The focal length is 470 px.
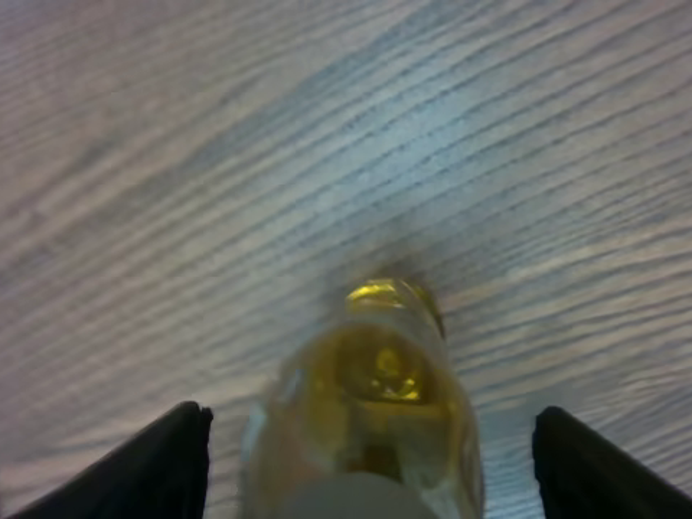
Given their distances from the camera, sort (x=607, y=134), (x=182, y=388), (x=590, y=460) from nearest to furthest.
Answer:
(x=590, y=460) < (x=607, y=134) < (x=182, y=388)

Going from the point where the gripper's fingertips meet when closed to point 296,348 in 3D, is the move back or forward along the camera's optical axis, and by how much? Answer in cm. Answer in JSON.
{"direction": "forward", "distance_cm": 11.3}

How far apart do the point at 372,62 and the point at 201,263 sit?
0.115 metres

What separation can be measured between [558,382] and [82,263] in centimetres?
21.7

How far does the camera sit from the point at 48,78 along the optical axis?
21.9 centimetres

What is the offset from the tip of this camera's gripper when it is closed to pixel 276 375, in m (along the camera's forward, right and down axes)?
(0.112, -0.038, 0.016)

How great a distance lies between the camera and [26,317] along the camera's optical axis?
0.224 m

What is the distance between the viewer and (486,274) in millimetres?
196

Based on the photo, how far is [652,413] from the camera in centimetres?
18.8

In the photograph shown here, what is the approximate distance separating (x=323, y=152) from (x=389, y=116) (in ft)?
0.106

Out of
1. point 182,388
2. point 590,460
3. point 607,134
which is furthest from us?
point 182,388

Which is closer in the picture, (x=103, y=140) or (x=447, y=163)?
(x=447, y=163)

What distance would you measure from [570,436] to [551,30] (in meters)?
0.176

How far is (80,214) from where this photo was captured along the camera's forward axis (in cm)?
21.9

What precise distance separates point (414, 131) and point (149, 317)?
0.470 ft

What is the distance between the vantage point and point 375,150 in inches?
7.87

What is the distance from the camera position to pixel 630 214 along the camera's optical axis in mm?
186

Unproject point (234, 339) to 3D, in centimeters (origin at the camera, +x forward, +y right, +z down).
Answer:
(21.1, -4.9, 3.5)

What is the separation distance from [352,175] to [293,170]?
26mm

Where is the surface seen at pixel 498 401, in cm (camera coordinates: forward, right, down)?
(19.7, 6.6, 6.1)

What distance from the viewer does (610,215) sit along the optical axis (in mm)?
188

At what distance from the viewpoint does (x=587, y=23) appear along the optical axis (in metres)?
0.186

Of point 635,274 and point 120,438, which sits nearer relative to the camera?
point 635,274

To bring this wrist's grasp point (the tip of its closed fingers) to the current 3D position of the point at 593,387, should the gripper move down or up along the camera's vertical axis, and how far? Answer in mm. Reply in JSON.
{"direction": "down", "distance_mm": 20}

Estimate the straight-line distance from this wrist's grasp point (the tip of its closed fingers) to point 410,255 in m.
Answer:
0.113

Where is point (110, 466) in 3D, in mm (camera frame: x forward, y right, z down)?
(70, -34, 30)

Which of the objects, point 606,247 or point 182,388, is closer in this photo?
point 606,247
